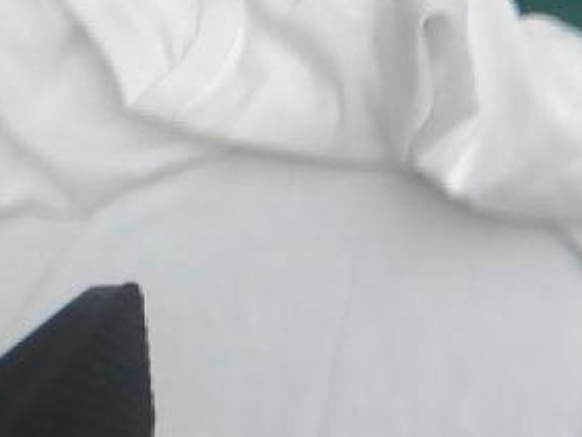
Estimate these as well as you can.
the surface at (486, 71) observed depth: 44.2 centimetres
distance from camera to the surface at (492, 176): 43.5 centimetres
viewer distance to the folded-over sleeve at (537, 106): 43.3 centimetres
